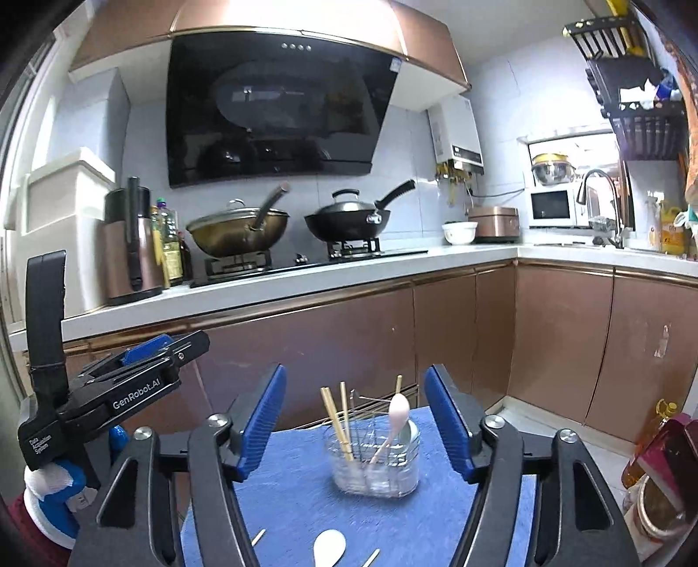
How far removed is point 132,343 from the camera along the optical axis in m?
0.409

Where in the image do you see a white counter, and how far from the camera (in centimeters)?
(305,279), 57.1 centimeters

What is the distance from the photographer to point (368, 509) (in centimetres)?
30.9

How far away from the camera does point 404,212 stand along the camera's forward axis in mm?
1383

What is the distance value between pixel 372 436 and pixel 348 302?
32.3cm

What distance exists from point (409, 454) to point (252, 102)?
0.987 metres

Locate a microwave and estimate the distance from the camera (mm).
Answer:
(553,207), 1161 mm

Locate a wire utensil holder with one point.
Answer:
(375, 459)

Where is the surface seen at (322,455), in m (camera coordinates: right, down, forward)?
(-0.054, 0.335, 0.451)

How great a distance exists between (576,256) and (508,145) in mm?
1036

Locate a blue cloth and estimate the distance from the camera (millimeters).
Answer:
(297, 503), 328 millimeters

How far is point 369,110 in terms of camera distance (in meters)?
0.944

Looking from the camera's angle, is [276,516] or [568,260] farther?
[568,260]

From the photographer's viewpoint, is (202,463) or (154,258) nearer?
(202,463)

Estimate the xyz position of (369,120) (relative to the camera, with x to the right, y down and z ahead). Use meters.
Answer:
(0.081, -0.685, 0.986)

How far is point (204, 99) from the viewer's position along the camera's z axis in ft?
2.158

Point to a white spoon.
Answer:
[329, 549]

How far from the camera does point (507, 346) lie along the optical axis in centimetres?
100.4

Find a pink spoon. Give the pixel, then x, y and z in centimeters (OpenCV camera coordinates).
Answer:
(395,415), at (6.3, 18.0, 33.4)

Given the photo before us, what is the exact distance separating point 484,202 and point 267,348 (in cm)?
165.5

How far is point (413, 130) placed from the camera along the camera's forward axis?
4.518 ft

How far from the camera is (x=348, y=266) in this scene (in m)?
0.623

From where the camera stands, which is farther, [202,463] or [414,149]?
[414,149]
